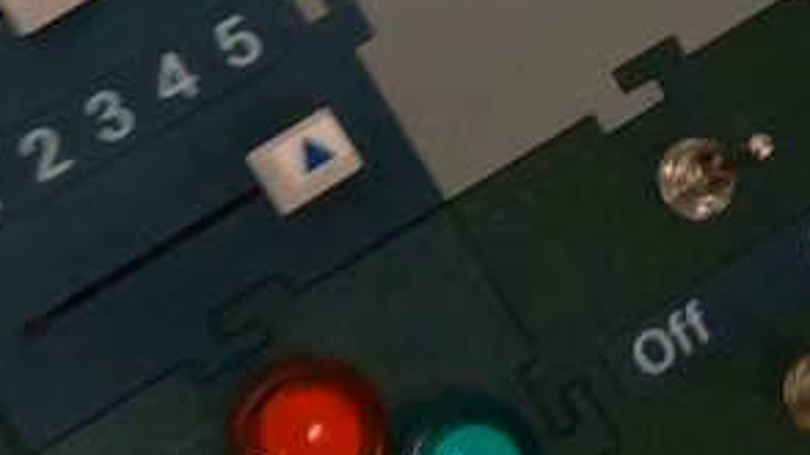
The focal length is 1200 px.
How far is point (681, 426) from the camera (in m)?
0.257
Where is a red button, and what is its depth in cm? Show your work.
Location: (307, 426)
Edges: (232, 438), (387, 438)
Size in pixels = 387 - 232 = 155 px
Real size ≈ 3.1 cm
Depth = focal length · real size / size in pixels = 1200 · 3.1 / 155 = 24.0 cm
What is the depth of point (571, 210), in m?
0.254
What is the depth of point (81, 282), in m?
0.240
